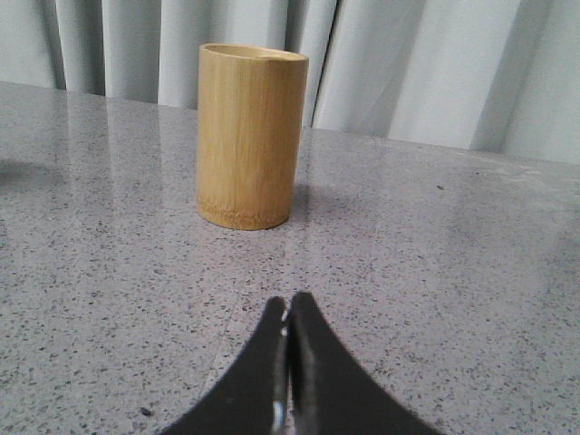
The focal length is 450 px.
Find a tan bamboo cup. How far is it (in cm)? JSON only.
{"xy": [252, 86], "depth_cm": 30.0}
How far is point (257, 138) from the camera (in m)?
0.317
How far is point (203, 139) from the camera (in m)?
0.322
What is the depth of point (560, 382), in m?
0.234
